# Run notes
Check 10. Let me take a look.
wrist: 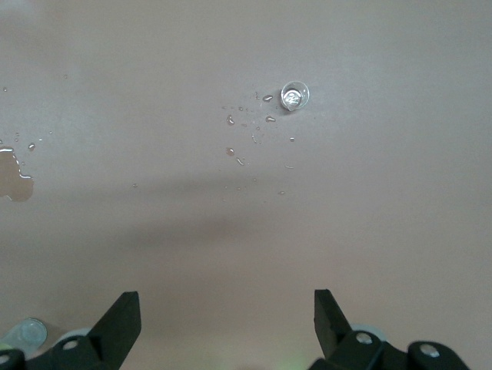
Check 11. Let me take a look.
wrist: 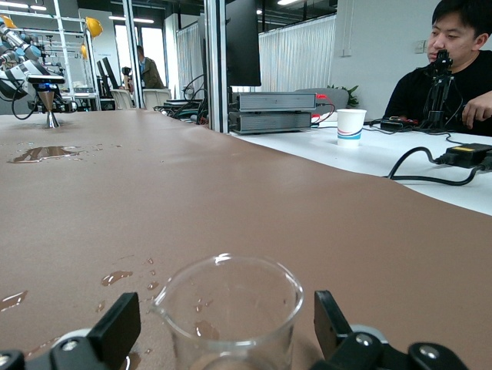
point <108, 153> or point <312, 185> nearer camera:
Point <312, 185>
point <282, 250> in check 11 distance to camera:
25 centimetres
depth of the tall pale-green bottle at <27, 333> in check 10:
69 centimetres
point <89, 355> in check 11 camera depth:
10 centimetres
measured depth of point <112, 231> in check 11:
28 centimetres
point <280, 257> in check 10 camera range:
65 centimetres
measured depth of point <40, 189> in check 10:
64 centimetres
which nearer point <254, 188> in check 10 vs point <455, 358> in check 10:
Point <455, 358> in check 10
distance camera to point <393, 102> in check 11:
131 centimetres
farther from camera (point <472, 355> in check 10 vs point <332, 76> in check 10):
Point <472, 355> in check 10
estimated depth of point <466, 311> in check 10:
65 centimetres
